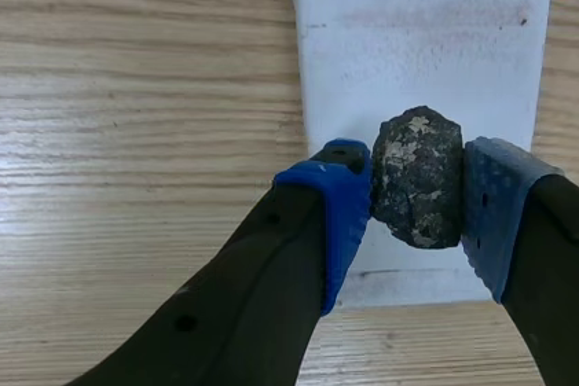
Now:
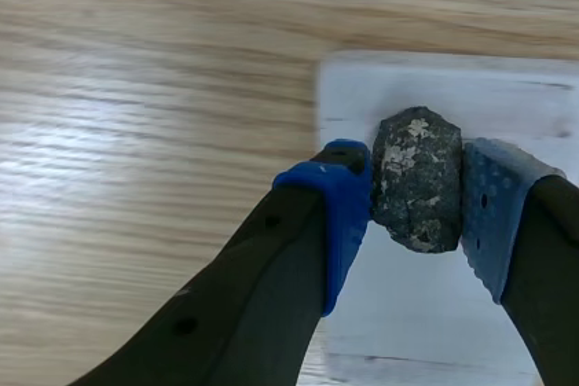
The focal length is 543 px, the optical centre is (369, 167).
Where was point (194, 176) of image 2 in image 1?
[173, 112]
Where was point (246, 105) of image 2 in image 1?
[223, 31]
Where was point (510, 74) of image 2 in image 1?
out of view
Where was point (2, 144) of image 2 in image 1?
out of view
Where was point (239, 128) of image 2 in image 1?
[217, 56]
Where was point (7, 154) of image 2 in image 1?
out of view
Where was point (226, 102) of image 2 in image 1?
[202, 30]
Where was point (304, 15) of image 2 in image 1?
out of view
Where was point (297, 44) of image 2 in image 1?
out of view
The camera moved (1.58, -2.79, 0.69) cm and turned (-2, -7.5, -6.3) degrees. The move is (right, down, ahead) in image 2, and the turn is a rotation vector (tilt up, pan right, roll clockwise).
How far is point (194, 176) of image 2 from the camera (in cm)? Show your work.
Same point in image 1: (173, 112)
Lens distortion: small
With the camera's turn undone = (173, 112) rotated by (2, 7.5, 6.3) degrees = (257, 78)
Shift in y = 78 - 176 = -98 px
Pixels from centre = 78 - 167 = -89 px
Depth = (focal length * move down - pixels from centre * move ahead) / shift = (543 * (-2.79) - (-89) * 0.69) / (-98) = (-1514.97 - (-61.41)) / (-98) = -1453.56 / (-98) = 14.8 cm
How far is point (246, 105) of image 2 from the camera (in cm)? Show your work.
Same point in image 1: (223, 31)
Lens distortion: small
With the camera's turn undone = (223, 31) rotated by (2, 7.5, 6.3) degrees = (312, 3)
Shift in y = 3 - 105 = -102 px
Pixels from centre = 3 - 167 = -164 px
Depth = (focal length * move down - pixels from centre * move ahead) / shift = (543 * (-2.79) - (-164) * 0.69) / (-102) = (-1514.97 - (-113.16)) / (-102) = -1401.81 / (-102) = 13.7 cm
